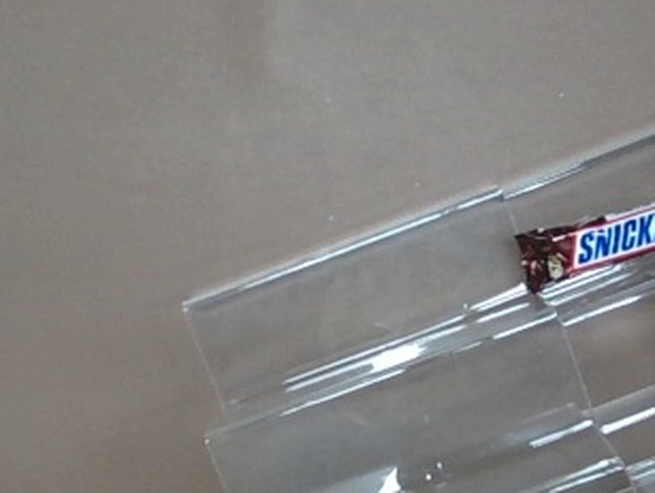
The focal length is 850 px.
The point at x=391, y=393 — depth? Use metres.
0.55

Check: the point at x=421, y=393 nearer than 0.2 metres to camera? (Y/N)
N.

